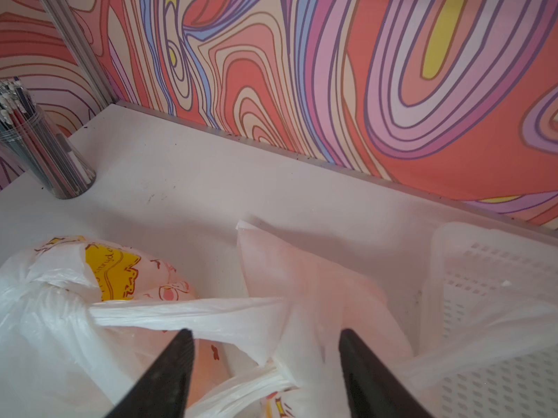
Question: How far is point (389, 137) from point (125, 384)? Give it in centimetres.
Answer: 49.2 cm

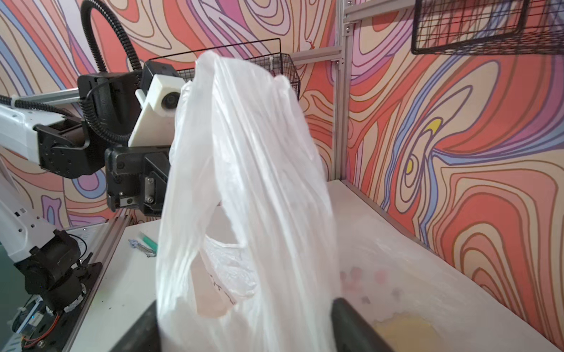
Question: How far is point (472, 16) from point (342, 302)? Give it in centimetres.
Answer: 52.6 cm

